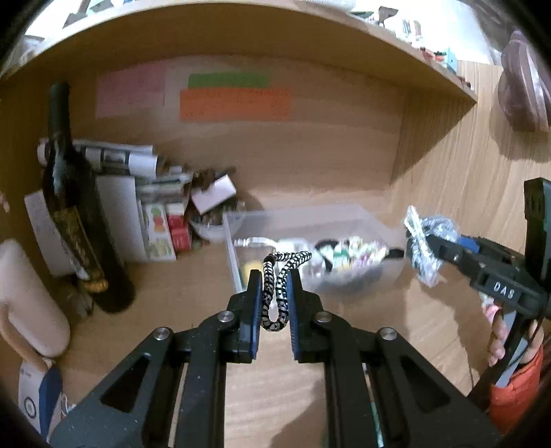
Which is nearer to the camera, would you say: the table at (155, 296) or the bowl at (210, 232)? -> The table is nearer.
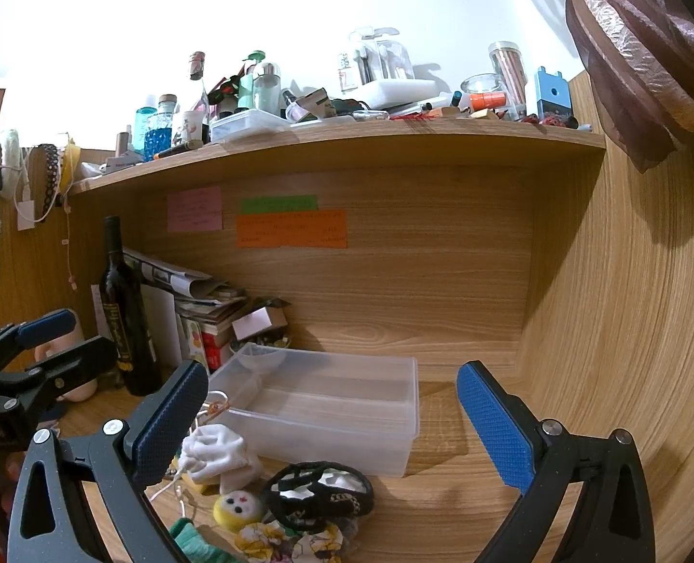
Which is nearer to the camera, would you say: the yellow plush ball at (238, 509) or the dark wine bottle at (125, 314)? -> The yellow plush ball is nearer.
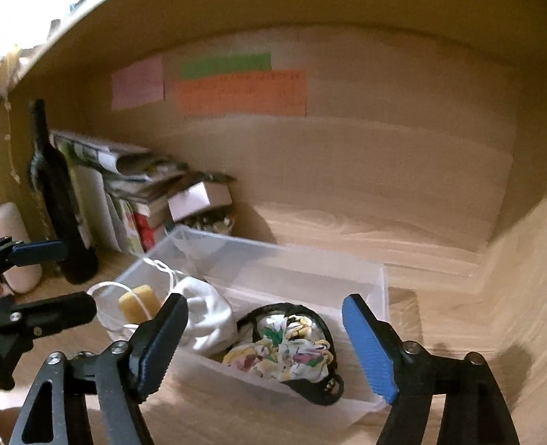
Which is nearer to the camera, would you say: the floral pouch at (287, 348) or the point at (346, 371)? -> The floral pouch at (287, 348) is nearer.
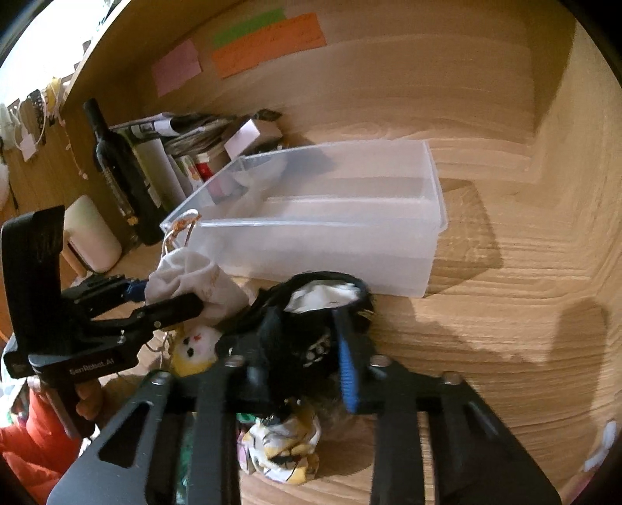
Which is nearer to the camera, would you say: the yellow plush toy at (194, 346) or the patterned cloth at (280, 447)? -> The patterned cloth is nearer.
